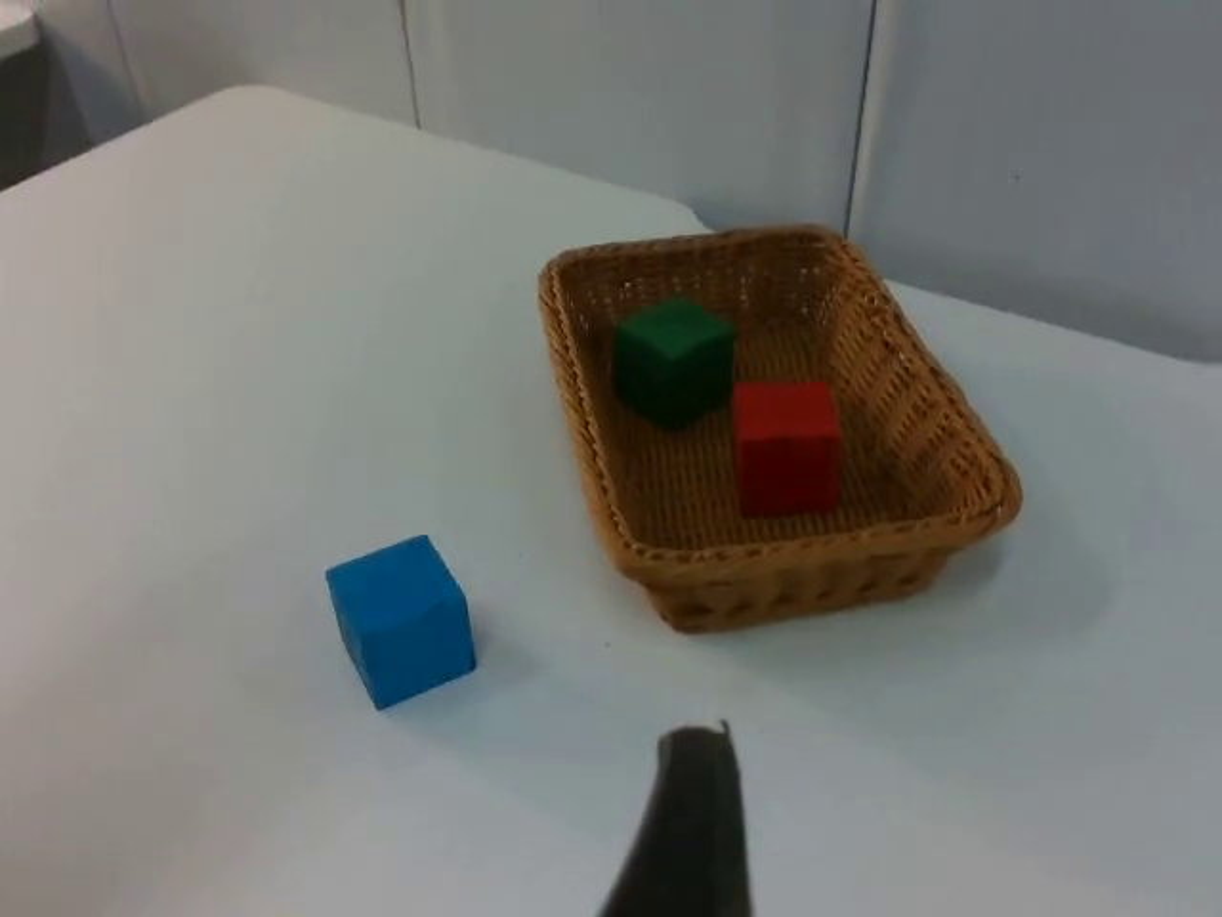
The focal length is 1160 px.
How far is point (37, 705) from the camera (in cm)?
53.4
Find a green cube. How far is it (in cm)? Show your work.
Location: (673, 348)
Edges: (670, 429), (676, 299)
Size in the image = √((676 - 670)² + (429 - 299)²) = 130 px
Physical size ≈ 7.5 cm
Depth = focal length · physical size / size in the image = 1160 · 7.5 / 130 = 66.9 cm
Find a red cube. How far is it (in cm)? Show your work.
Location: (787, 428)
Edges: (787, 384), (787, 512)
Size in the image = 512 - 384 = 128 px
Physical size ≈ 6.6 cm
Depth = focal length · physical size / size in the image = 1160 · 6.6 / 128 = 59.8 cm
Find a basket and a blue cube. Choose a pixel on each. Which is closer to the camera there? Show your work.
Basket: at (930, 486), depth ≈ 58.5 cm
Blue cube: at (401, 606), depth ≈ 50.8 cm
Comparison: 50.8 < 58.5
Closer: blue cube
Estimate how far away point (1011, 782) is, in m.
0.488
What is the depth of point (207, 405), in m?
0.708
